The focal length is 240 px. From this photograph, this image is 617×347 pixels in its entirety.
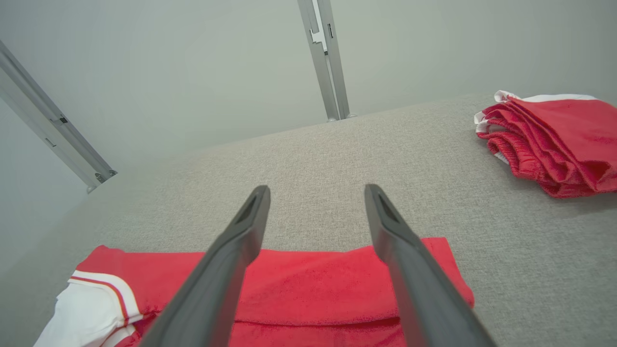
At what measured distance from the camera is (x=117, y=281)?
0.845 feet

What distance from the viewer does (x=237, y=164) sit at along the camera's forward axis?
0.421 meters

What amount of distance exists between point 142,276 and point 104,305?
0.040 meters

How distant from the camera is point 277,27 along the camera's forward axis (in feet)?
2.104

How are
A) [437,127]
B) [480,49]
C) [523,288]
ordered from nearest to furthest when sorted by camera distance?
[523,288], [437,127], [480,49]

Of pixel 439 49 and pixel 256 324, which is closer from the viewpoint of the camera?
pixel 256 324

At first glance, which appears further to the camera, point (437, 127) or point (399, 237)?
point (437, 127)

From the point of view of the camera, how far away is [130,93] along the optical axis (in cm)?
79.9

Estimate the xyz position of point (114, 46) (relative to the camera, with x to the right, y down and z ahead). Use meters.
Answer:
(-0.590, -0.385, 0.708)

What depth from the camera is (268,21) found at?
0.635m

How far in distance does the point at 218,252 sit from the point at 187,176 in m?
0.416

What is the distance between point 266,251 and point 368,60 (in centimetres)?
61.8

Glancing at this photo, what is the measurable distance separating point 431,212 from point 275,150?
10.90 inches

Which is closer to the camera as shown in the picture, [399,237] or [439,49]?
[399,237]

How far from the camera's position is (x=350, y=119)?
1.572 feet

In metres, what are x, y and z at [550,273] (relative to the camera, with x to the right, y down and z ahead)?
(0.185, 0.078, 0.170)

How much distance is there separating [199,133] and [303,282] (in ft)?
2.663

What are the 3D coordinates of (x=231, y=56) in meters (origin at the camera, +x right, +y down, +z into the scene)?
(-0.221, -0.341, 0.697)

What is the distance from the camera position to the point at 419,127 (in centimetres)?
36.4

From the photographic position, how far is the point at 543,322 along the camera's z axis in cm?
15.2

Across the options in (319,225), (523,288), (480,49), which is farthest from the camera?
(480,49)

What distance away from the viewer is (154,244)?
0.317 m

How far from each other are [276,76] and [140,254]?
595mm
